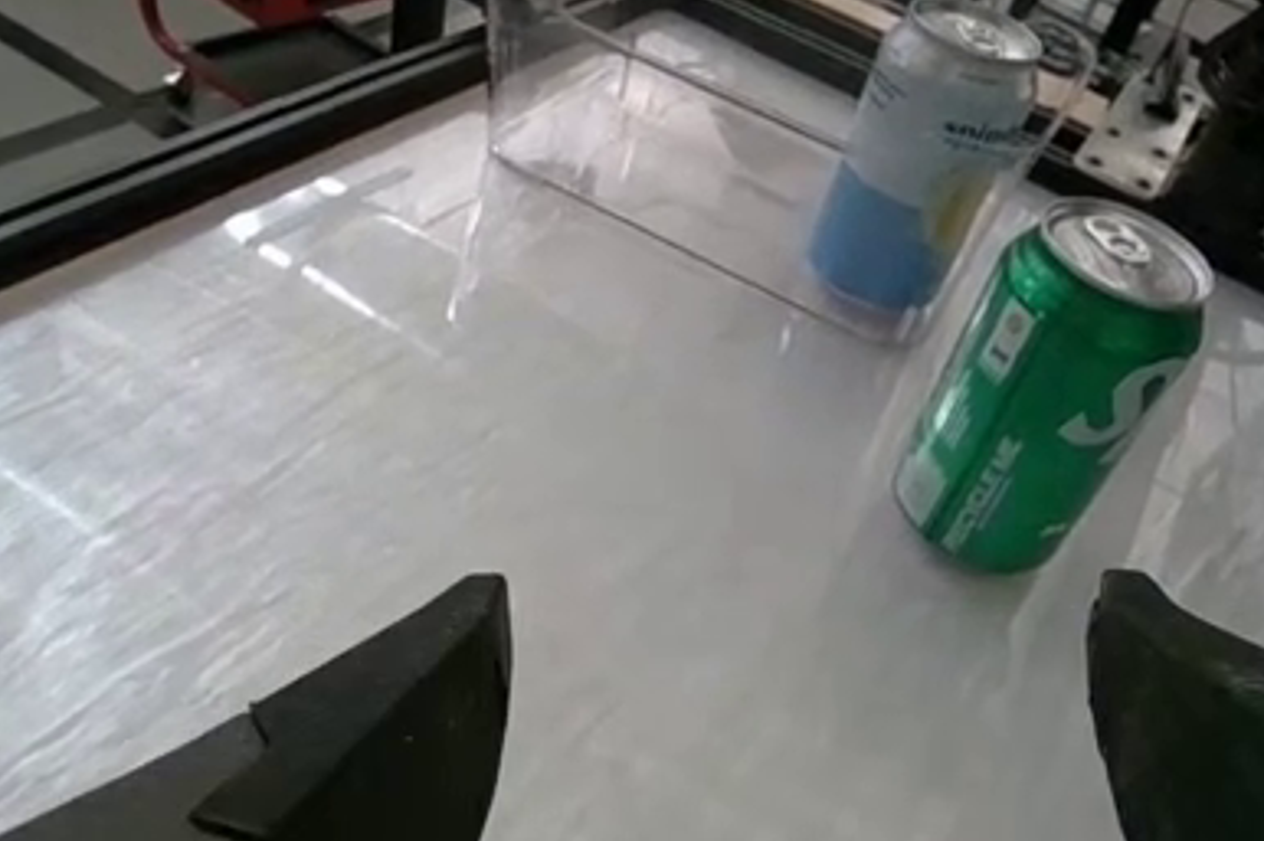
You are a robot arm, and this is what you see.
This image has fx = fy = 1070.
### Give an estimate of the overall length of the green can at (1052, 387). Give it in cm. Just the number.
13.0

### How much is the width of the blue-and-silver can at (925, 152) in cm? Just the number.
6.1

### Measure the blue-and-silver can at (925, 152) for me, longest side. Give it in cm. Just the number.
13.6

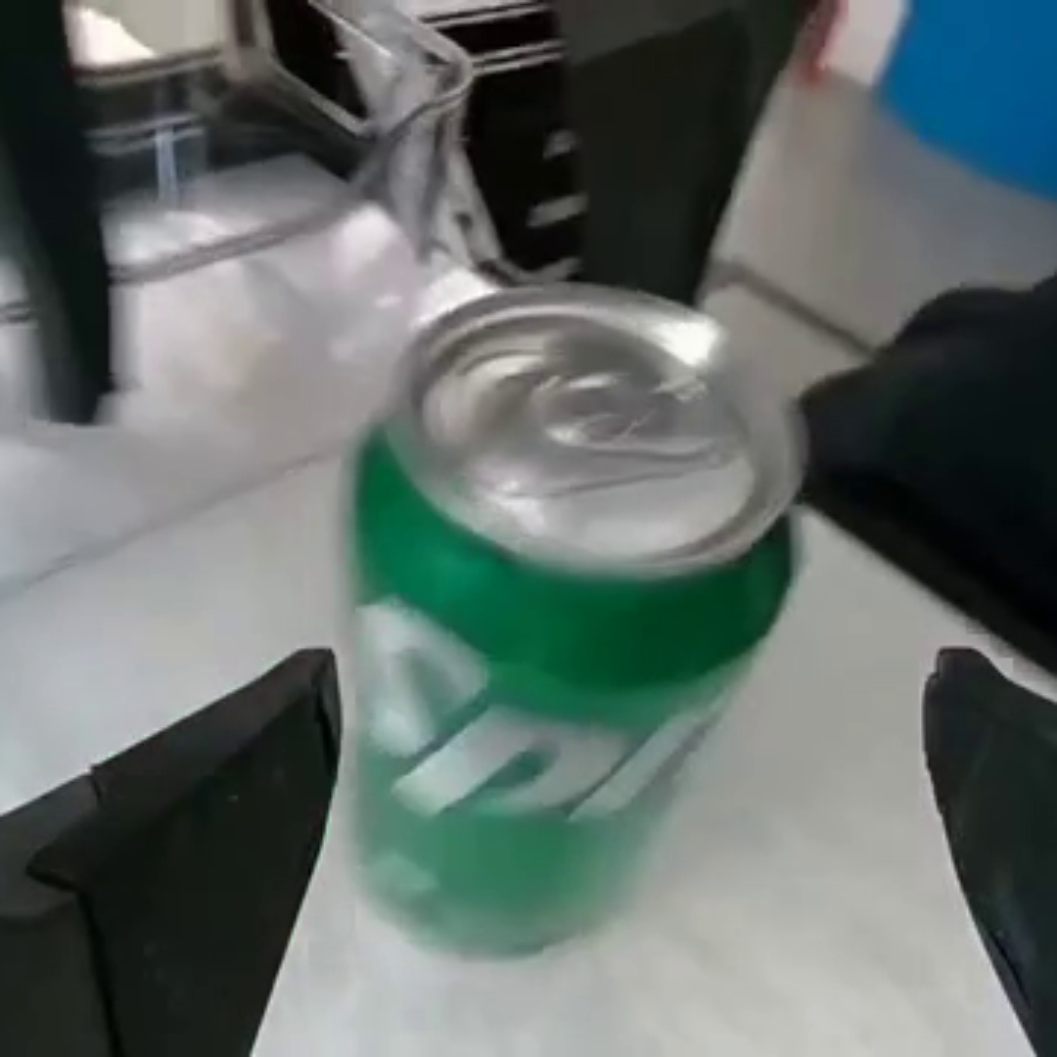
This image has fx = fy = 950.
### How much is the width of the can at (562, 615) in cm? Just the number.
5.5

